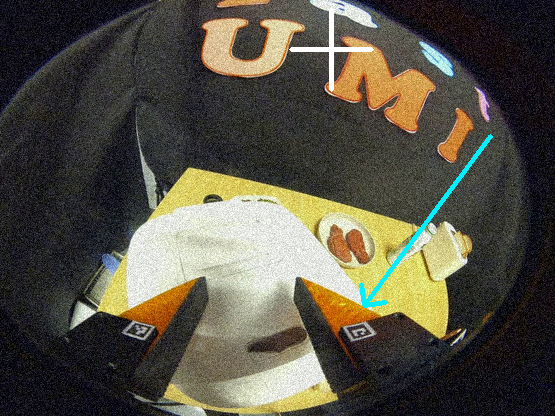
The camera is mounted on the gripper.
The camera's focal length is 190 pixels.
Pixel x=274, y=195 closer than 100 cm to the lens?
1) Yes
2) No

1

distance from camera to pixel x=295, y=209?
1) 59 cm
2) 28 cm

1

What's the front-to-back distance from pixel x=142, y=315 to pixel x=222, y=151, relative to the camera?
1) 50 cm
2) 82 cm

1

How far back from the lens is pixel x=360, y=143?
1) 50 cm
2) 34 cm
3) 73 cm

1

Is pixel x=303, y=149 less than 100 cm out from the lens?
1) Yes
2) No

1

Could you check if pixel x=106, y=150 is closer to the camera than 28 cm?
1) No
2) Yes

1

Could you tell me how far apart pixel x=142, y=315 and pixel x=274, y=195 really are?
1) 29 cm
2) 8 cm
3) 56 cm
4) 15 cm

3

